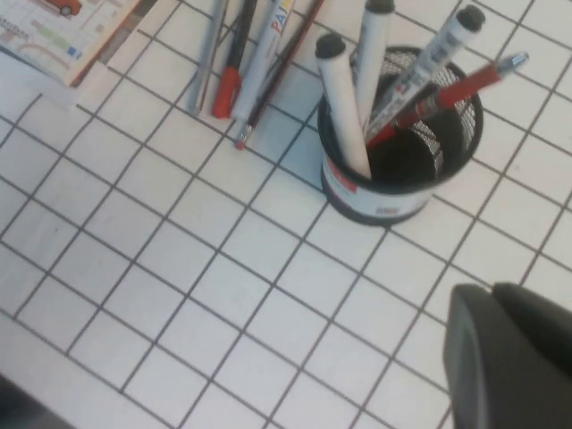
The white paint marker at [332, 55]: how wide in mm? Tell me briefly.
Close to 14 millimeters.

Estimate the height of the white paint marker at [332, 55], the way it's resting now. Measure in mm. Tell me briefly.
I'd say 134 millimeters.

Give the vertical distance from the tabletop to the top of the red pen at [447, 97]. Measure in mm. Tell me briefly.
Its top is 133 millimeters up.

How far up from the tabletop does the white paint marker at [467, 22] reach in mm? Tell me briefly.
It's 138 millimeters tall.

